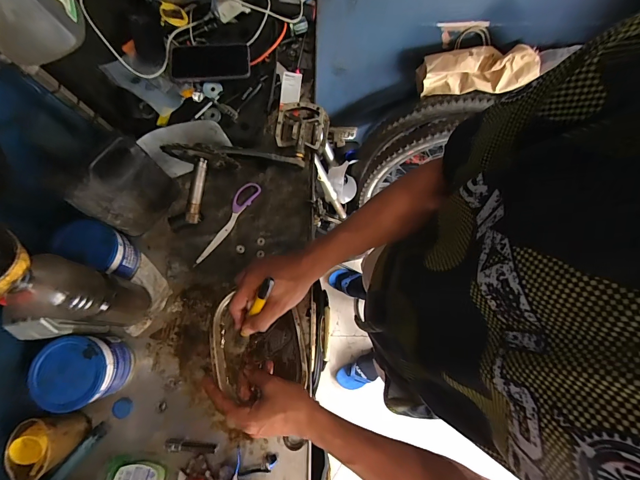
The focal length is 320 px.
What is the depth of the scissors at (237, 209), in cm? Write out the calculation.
Edge pixels: (256, 183), (193, 265)
Physical size across the view ≈ 20.2 cm
Size in the image = √((256 − 193)² + (265 − 183)²) = 103 px
Depth = focal length × physical size ÷ size in the image = 320 × 20.2 ÷ 103 = 62.8 cm
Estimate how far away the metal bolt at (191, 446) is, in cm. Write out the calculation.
Edge pixels: (164, 444), (217, 448)
Physical size across the view ≈ 8.7 cm
Size in the image = √((217 − 164)² + (448 − 444)²) = 53 px
Depth = focal length × physical size ÷ size in the image = 320 × 8.7 ÷ 53 = 52.5 cm
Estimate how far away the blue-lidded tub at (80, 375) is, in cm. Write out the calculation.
Edge pixels: (28, 393), (128, 346)
Physical size across the view ≈ 17.6 cm
Size in the image = √((128 − 28)² + (393 − 346)²) = 110 px
Depth = focal length × physical size ÷ size in the image = 320 × 17.6 ÷ 110 = 51.2 cm
